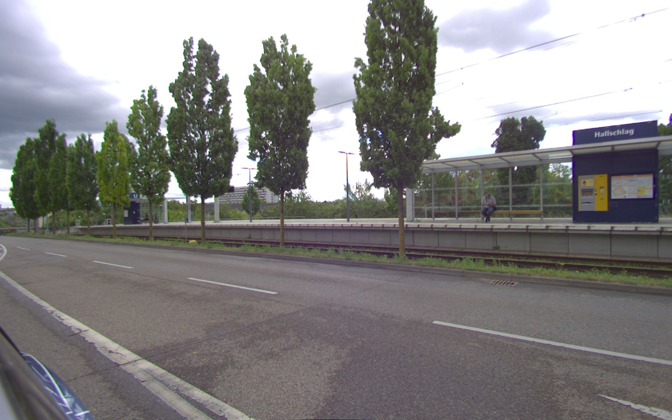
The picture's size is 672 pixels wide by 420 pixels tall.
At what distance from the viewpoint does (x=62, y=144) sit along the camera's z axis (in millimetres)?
30905

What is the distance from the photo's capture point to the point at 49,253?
14.9 m

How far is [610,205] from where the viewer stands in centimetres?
1304

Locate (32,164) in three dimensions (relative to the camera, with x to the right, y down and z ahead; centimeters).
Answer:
(-3620, -524, 4230)

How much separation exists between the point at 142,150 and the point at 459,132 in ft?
61.3

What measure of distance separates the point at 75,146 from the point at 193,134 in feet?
59.0

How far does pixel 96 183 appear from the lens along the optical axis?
27.8 meters

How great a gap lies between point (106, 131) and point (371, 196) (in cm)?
2372

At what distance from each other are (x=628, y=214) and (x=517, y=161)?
4.31m

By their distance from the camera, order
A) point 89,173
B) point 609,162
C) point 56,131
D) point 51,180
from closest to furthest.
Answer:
point 609,162
point 89,173
point 51,180
point 56,131

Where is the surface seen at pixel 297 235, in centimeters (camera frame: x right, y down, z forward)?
(-199, 153, 2085)

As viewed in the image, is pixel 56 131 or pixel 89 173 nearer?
pixel 89 173

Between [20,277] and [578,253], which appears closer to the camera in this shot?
[20,277]

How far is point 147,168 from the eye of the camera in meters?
19.7

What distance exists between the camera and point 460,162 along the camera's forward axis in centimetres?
1655

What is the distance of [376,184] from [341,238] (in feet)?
29.1

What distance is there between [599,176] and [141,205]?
1660 inches

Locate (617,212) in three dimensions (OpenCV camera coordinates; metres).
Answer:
(10.63, 0.13, 12.93)

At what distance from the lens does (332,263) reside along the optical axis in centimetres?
1011

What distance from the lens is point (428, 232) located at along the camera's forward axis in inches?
618

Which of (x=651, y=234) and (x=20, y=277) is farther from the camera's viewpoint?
(x=651, y=234)

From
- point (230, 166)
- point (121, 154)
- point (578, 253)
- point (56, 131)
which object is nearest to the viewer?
point (578, 253)

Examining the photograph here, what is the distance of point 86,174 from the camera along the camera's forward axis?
27086 mm
